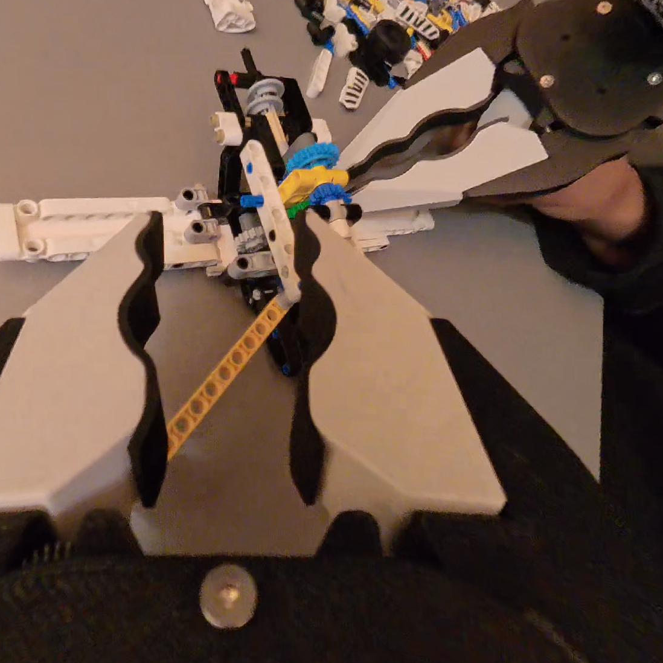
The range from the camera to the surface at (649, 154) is 211.2 centimetres.
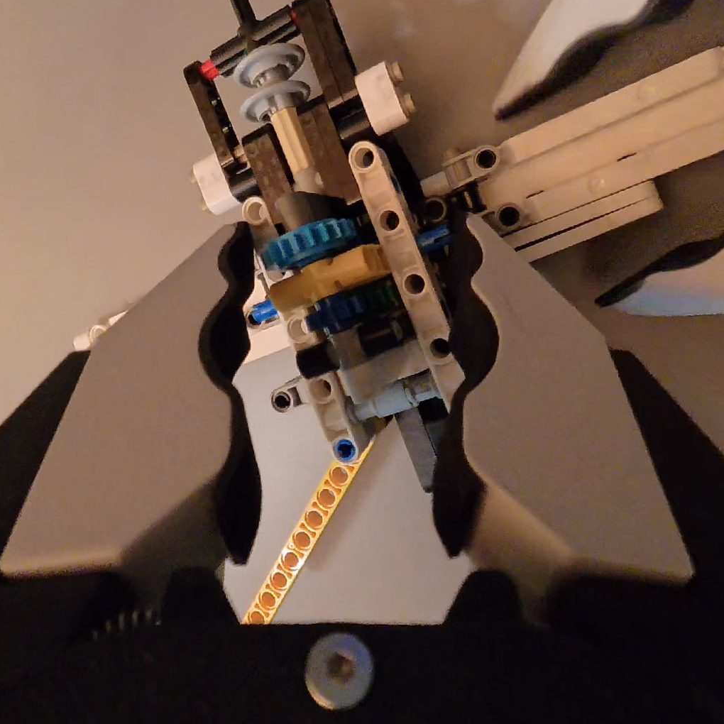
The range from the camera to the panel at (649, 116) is 14.0 centimetres.
